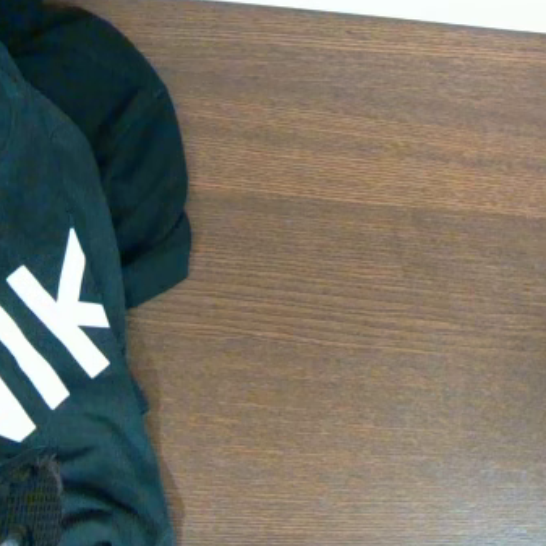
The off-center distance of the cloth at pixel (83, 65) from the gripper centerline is 17.1 cm left.
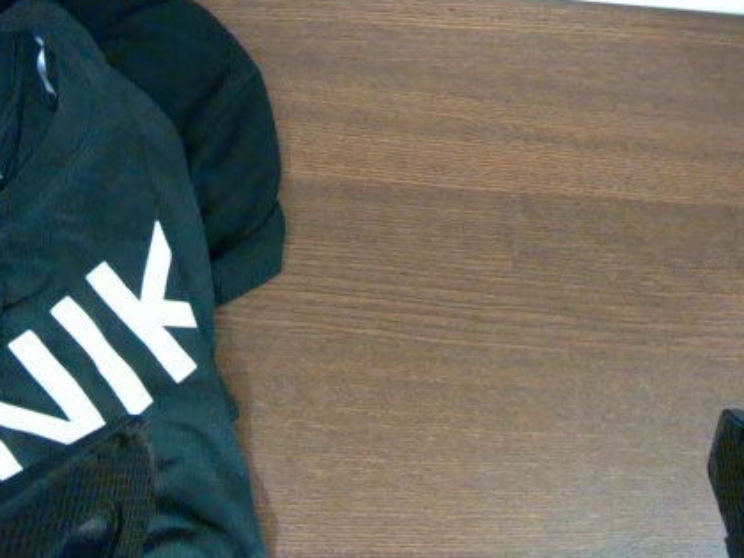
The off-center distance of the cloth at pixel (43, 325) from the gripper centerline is 23.4 cm left.
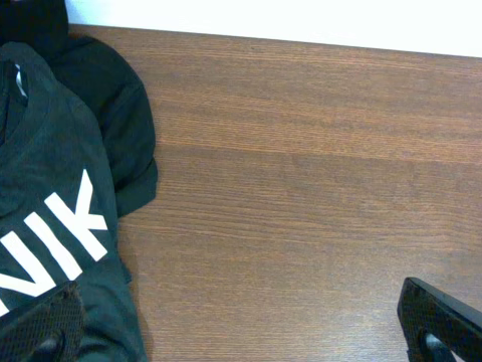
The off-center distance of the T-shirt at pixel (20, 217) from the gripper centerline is 23.4 cm left.
